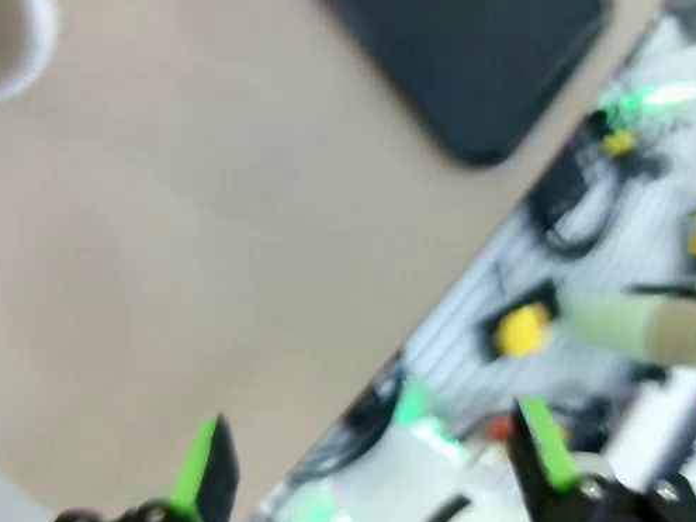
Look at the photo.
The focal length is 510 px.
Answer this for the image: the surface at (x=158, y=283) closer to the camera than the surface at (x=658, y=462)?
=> Yes.
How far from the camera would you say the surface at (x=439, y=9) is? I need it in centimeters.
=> About 41.4 centimeters.
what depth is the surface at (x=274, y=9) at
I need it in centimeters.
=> About 35.8 centimeters from the camera.
